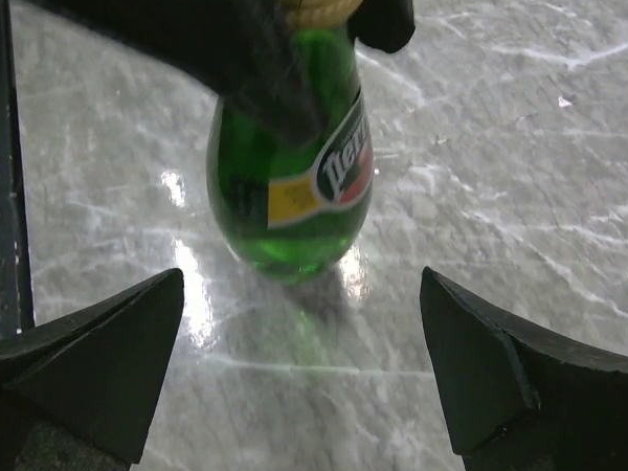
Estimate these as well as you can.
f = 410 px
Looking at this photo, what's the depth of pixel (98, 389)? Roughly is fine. Close to 0.09 meters.
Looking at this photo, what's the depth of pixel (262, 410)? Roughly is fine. Close to 0.25 meters.
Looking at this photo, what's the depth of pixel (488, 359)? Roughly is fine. Close to 0.09 meters.
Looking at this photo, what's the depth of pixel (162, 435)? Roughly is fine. Close to 0.25 meters.
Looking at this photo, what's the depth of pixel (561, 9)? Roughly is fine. Close to 0.34 meters.
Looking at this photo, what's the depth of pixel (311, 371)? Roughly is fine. Close to 0.26 meters.
